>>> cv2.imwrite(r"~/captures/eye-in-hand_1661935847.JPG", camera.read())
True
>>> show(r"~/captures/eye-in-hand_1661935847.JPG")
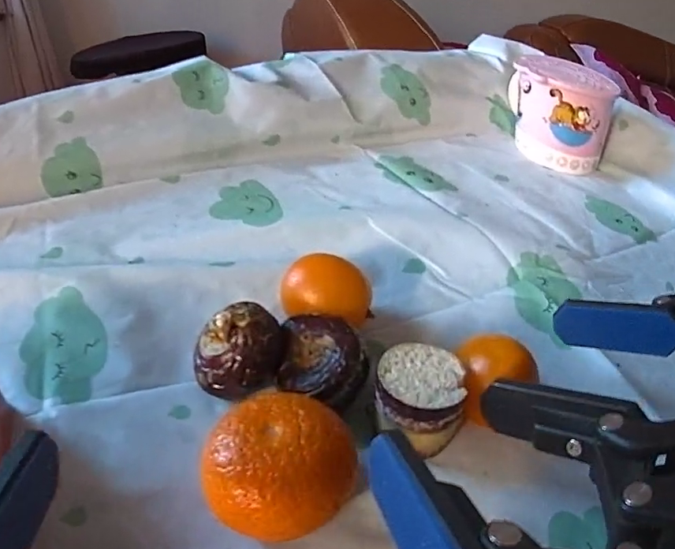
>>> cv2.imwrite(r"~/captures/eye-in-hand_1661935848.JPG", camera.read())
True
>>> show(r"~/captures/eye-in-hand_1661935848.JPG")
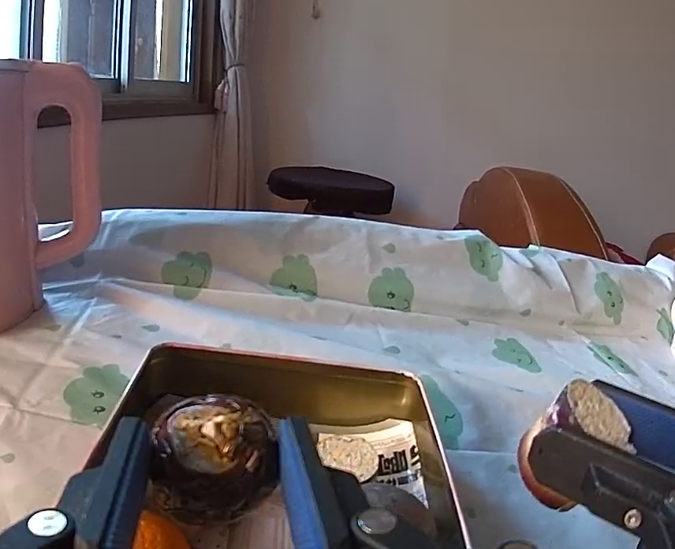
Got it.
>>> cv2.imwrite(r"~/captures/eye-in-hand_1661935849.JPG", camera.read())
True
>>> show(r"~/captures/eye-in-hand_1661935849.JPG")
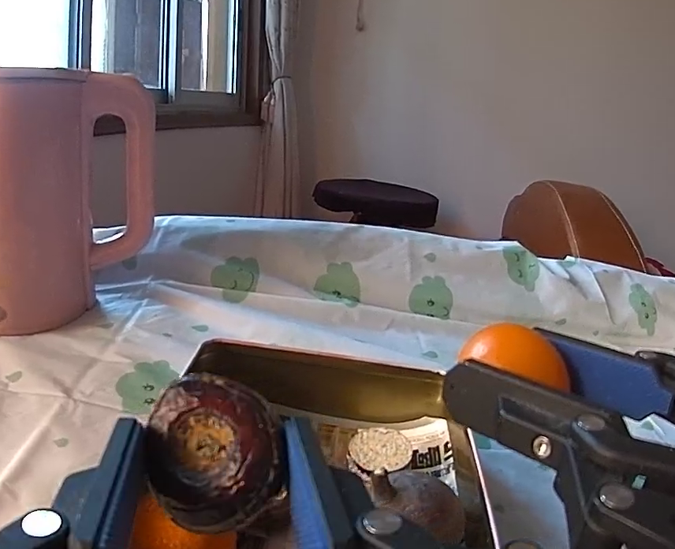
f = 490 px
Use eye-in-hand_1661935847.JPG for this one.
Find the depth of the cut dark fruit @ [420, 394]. 15.1 cm
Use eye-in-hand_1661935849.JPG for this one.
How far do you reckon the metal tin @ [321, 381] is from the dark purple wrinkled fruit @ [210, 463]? 17.7 cm
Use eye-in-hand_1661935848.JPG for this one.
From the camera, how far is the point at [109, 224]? 42.2 cm
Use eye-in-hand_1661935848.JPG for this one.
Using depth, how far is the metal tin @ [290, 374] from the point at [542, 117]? 255.5 cm
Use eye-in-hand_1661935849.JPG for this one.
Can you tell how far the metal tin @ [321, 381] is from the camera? 27.9 cm
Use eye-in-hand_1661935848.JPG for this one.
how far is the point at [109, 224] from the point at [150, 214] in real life 4.2 cm
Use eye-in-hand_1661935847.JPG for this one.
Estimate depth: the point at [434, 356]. 16.7 cm
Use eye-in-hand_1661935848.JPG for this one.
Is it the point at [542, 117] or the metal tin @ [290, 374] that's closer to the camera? The metal tin @ [290, 374]
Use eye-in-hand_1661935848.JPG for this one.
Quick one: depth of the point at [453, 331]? 43.1 cm
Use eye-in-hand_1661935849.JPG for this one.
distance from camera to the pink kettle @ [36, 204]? 31.0 cm
